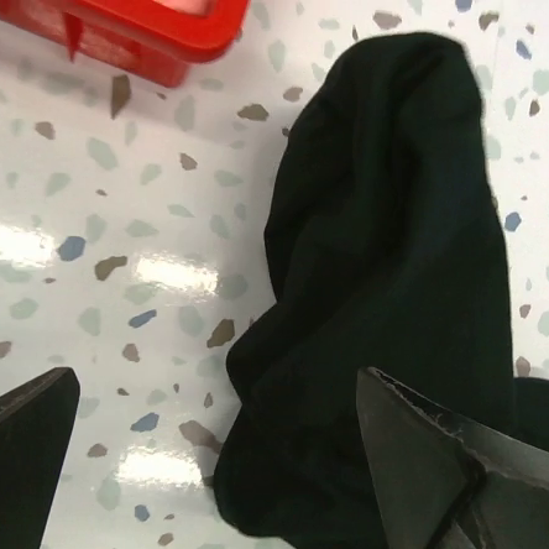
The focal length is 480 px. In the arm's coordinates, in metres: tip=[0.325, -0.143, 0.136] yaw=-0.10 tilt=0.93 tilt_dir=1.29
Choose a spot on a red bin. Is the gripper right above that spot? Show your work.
Red bin: pixel (152, 40)
Where the gripper would land: (170, 358)
Offset right in the image ≈ -0.017 m
Offset up in the image ≈ 0.138 m
Image right, in the arm's axes = (cos(yaw), sin(yaw)) = (cos(-0.10), sin(-0.10)) = (0.995, -0.100)
Image up, in the arm's axes = (-sin(yaw), cos(yaw)) = (0.100, 0.995)
Move = offset right * image right + offset up * image up = -0.017 * (0.995, -0.100) + 0.138 * (0.100, 0.995) = (-0.003, 0.139) m
Goal = tip + move = (0.325, -0.143) + (-0.003, 0.139) = (0.322, -0.004) m
Distance to move = sqrt((-0.003)^2 + 0.139^2) = 0.139 m
Lined up (within 0.02 m)? 0.139 >= 0.02, so no
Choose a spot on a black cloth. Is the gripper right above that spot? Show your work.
Black cloth: pixel (383, 235)
Where the gripper would land: (170, 358)
Offset right in the image ≈ 0.088 m
Offset up in the image ≈ 0.059 m
Image right, in the arm's axes = (cos(yaw), sin(yaw)) = (cos(-0.10), sin(-0.10)) = (0.995, -0.100)
Image up, in the arm's axes = (-sin(yaw), cos(yaw)) = (0.100, 0.995)
Move = offset right * image right + offset up * image up = 0.088 * (0.995, -0.100) + 0.059 * (0.100, 0.995) = (0.093, 0.050) m
Goal = tip + move = (0.325, -0.143) + (0.093, 0.050) = (0.418, -0.093) m
Distance to move = sqrt(0.093^2 + 0.050^2) = 0.106 m
Lined up (within 0.02 m)? 0.106 >= 0.02, so no
